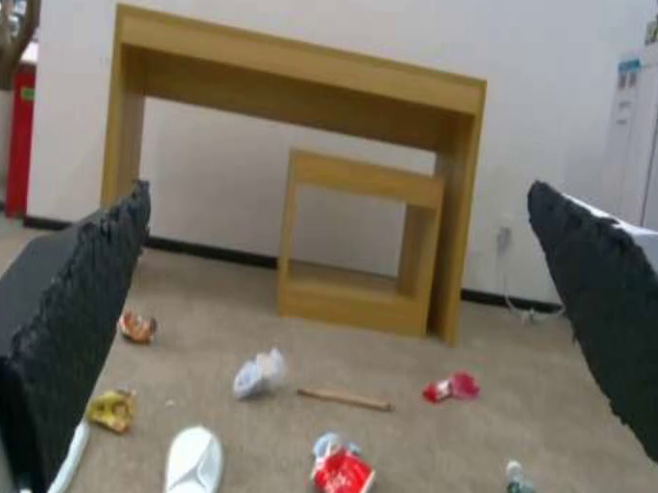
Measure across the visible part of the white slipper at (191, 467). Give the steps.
Actual size ≈ 9.7 cm
Edge pixels: (167, 464), (220, 471)
Size in pixels = sqrt((220 - 167)^2 + (471 - 464)^2) = 53 px
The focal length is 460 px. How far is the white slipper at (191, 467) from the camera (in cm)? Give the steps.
Depth = focal length * actual size / size in pixels = 460 * 9.7 / 53 = 84.2 cm
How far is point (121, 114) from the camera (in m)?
1.615
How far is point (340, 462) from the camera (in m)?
0.885
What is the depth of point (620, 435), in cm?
130.2
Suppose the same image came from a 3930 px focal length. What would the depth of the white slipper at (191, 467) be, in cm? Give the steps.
Depth = focal length * actual size / size in pixels = 3930 * 9.7 / 53 = 719.3 cm
